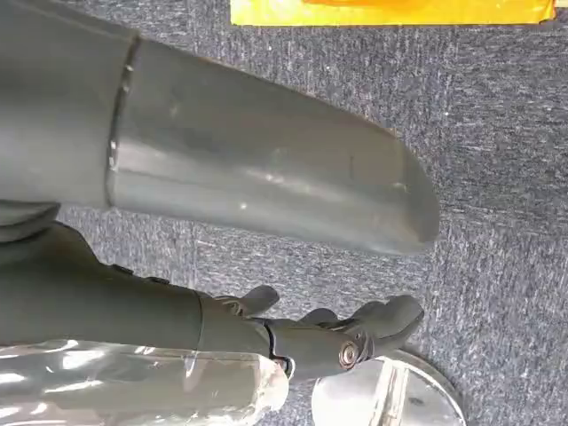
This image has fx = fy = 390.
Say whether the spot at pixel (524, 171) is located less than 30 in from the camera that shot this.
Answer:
Yes
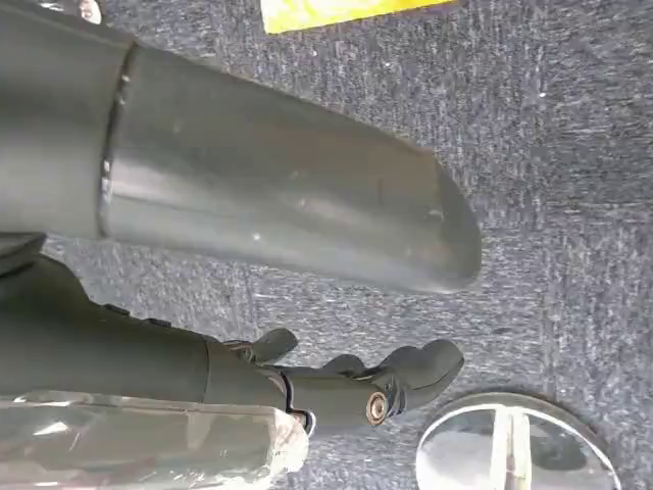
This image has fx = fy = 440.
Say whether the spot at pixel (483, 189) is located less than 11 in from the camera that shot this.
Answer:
No
